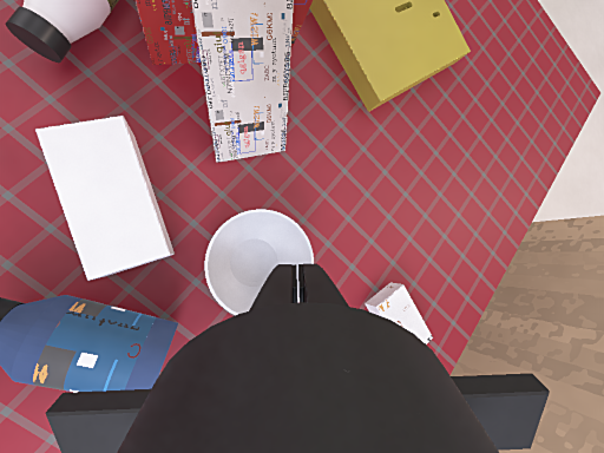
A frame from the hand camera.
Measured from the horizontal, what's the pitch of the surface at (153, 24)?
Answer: ~90°
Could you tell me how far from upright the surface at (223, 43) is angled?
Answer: ~39°
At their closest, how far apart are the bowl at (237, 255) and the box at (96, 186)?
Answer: ~0.02m
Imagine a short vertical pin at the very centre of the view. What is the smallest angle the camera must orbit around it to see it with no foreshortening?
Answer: ~70°
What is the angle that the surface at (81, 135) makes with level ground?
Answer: ~0°
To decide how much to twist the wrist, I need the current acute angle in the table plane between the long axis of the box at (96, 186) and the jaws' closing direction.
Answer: ~72°
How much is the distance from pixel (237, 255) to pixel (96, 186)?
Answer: ~0.11m
